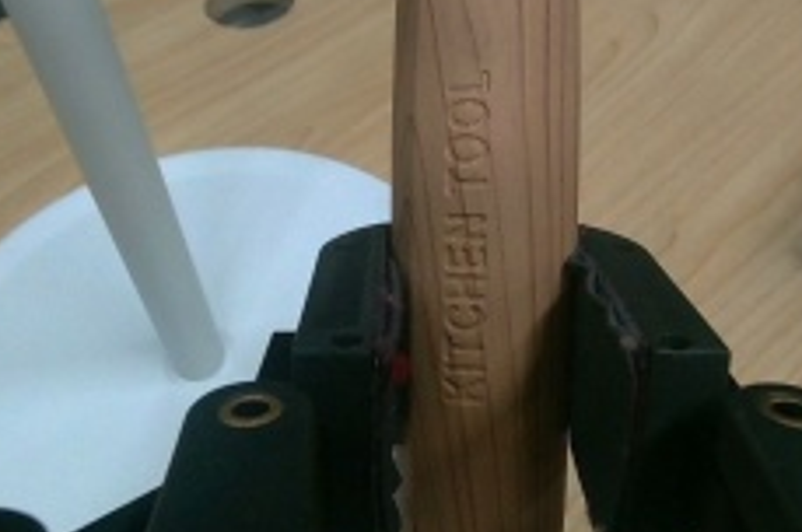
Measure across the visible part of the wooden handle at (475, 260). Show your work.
Actual size: about 2.0 cm
Edge pixels: (400, 260), (562, 260)
Size in pixels = 562 - 400 = 162 px
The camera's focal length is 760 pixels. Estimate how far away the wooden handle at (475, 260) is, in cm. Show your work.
Distance from the camera = focal length * actual size / size in pixels = 760 * 2.0 / 162 = 9.4 cm
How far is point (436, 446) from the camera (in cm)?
9.8
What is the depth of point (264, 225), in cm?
31.2
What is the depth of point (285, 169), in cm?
33.1
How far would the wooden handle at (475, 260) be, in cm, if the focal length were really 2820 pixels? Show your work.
Distance from the camera = focal length * actual size / size in pixels = 2820 * 2.0 / 162 = 34.8 cm
